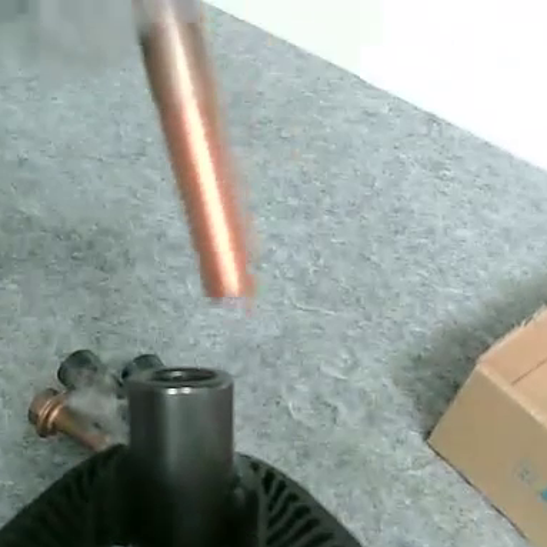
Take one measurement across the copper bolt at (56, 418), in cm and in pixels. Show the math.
True span ≈ 3.0 cm
Edge pixels: (34, 396), (86, 448)
Apparent span = √((86 - 34)² + (448 - 396)²) = 74 px
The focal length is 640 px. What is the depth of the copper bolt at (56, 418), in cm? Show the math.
Distance from the camera = focal length · true span / apparent span = 640 · 3.0 / 74 = 25.9 cm
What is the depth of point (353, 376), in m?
0.290
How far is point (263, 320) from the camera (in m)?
0.310
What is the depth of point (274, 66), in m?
0.509
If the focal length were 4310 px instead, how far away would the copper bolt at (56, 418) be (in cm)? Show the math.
Distance from the camera = focal length · true span / apparent span = 4310 · 3.0 / 74 = 174.7 cm
